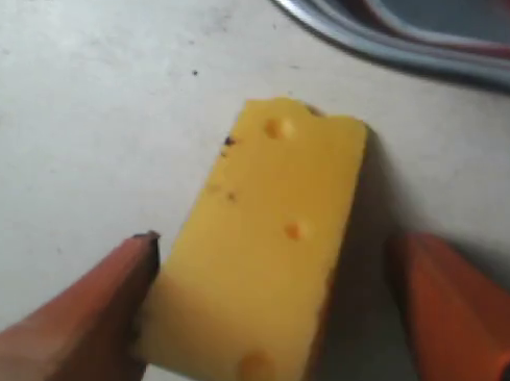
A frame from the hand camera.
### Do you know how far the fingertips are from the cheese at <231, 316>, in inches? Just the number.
1.1

